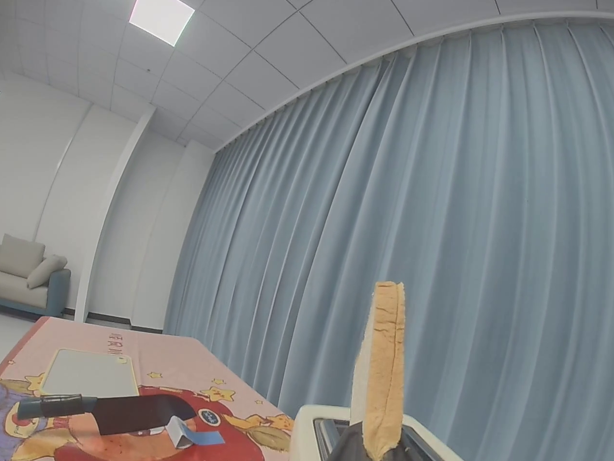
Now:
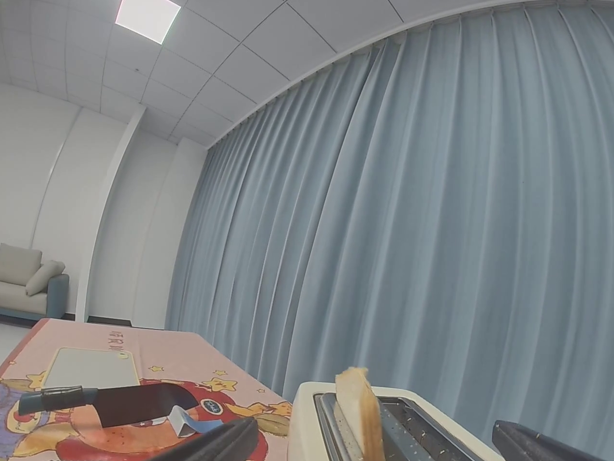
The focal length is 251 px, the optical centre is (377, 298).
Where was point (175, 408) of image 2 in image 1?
[173, 418]
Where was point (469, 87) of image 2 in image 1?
[476, 103]
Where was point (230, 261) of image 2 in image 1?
[232, 266]
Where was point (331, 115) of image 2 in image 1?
[339, 126]
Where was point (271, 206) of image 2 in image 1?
[275, 213]
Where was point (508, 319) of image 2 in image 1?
[508, 337]
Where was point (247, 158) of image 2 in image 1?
[254, 164]
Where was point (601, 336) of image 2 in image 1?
[599, 357]
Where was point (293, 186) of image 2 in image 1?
[298, 195]
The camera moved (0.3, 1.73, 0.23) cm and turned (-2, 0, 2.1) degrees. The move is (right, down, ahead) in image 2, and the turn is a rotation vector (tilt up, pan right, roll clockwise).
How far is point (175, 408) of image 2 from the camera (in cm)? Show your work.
Match in image 1: (173, 418)
Lens distortion: too large to triangulate
Depth by eye ≈ 30.8 cm
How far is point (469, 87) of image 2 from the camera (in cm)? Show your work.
Match in image 1: (476, 103)
Lens distortion: too large to triangulate
Depth by eye ≈ 92.6 cm
